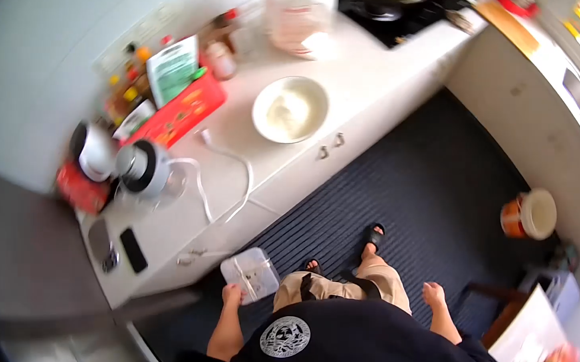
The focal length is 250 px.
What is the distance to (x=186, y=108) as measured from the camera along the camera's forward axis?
70.6 centimetres

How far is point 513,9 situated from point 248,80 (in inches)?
60.40

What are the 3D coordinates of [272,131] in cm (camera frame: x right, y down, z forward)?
(-5.2, -13.9, 68.2)

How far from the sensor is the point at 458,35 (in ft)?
2.52

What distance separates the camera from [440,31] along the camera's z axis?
2.503 feet

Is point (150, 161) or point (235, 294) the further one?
point (235, 294)

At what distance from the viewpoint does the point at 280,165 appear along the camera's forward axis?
2.372 feet

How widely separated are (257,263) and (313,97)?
0.87m

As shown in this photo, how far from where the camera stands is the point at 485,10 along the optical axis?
2.212ft

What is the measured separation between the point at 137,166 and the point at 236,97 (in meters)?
0.40

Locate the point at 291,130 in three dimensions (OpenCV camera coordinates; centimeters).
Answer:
(0.3, -14.0, 68.2)

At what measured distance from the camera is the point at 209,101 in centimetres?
75.8

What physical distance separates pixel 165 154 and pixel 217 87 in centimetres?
29.2

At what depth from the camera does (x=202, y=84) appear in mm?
697

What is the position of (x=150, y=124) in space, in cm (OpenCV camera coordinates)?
(-44.3, -16.2, 66.6)

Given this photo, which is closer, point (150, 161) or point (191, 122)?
point (150, 161)

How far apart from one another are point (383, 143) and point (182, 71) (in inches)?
46.74

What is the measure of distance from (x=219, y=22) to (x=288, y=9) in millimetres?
286

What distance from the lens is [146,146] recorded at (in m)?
0.59

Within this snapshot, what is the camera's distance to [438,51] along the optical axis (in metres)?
0.79

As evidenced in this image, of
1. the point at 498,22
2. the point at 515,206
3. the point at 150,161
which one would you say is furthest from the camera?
the point at 515,206

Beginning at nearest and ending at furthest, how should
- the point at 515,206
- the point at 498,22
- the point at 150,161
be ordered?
the point at 150,161 < the point at 498,22 < the point at 515,206
